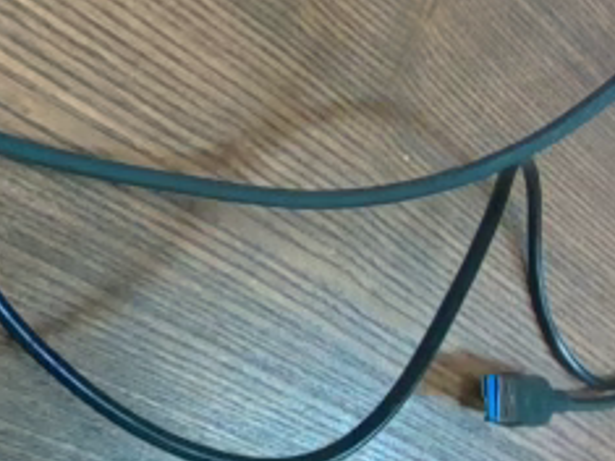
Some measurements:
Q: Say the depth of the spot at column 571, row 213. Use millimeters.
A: 270 millimeters
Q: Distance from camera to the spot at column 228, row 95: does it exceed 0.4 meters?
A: Nope
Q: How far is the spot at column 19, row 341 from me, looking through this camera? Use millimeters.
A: 154 millimeters
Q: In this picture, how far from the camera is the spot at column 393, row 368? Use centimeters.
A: 22.5 centimeters
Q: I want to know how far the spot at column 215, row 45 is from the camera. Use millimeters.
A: 184 millimeters
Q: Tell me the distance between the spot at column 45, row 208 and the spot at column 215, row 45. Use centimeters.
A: 5.3 centimeters
